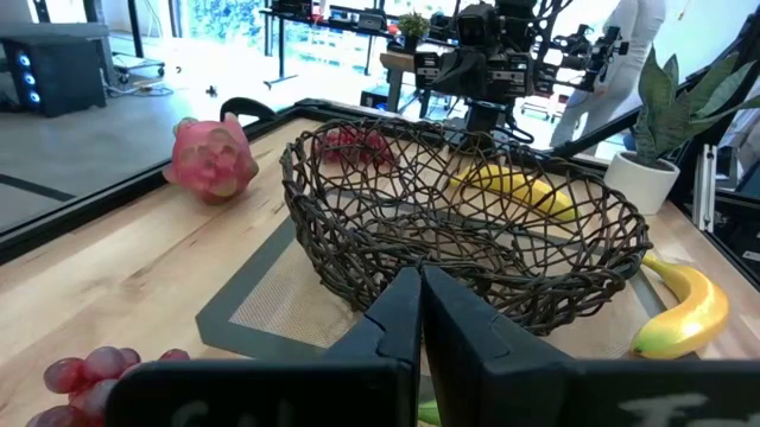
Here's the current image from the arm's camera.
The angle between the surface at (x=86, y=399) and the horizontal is 36°.
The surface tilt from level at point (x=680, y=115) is 88°.
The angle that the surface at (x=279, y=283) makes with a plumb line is 88°.
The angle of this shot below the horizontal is 30°.
